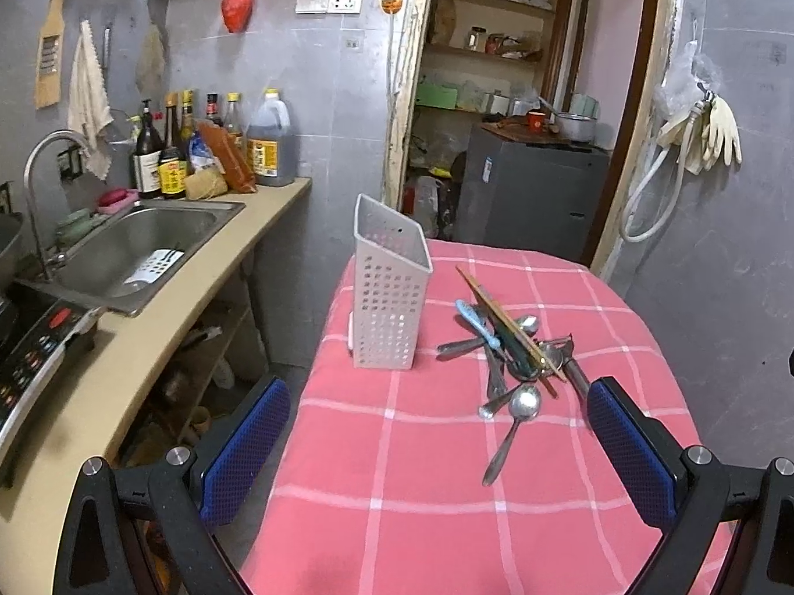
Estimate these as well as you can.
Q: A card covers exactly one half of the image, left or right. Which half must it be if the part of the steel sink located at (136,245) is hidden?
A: left
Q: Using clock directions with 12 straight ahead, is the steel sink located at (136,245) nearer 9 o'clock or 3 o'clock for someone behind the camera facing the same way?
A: 9 o'clock
